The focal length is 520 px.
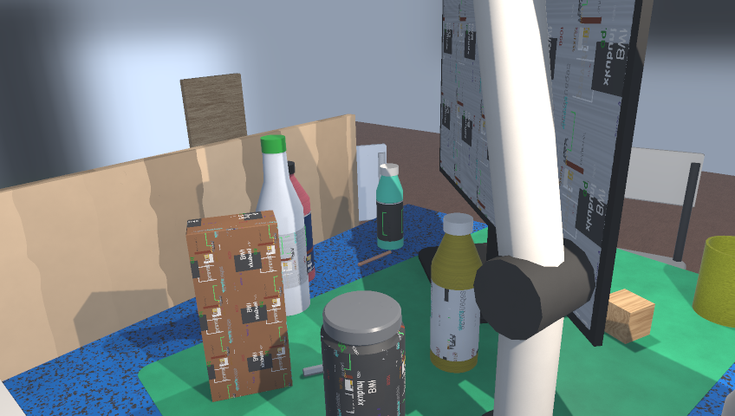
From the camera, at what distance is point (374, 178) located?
6.659 feet

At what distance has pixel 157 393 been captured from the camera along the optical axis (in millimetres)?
550

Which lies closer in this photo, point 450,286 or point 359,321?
point 359,321

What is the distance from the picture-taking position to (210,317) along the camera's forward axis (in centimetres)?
50.2

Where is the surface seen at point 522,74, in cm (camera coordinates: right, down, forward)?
(9.9, -8.5, 33.4)

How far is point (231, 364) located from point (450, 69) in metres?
0.59

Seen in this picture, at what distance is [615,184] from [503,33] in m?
0.17

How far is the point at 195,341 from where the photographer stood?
0.64 meters

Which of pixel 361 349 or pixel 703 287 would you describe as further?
pixel 703 287

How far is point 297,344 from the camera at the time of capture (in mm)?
624

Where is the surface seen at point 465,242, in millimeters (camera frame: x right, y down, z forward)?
(98, 35, 528)

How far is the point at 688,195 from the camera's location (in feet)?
5.83

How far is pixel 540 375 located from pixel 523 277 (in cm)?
8.8

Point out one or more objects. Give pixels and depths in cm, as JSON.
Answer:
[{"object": "block", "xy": [628, 316], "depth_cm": 59.5}, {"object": "bottle", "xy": [455, 297], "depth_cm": 53.5}, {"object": "jar", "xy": [363, 355], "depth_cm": 41.6}]

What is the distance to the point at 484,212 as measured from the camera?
2.426 feet

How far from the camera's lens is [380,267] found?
0.81m

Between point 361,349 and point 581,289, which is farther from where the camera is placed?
point 361,349

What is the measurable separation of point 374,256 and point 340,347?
1.367 feet
